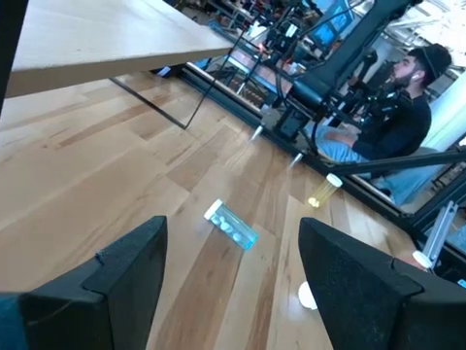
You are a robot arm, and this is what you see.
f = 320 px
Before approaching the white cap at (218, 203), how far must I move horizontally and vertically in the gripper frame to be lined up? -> left: 0.1 in, then down: 3.7 in
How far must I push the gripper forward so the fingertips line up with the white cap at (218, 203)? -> 9.1 in
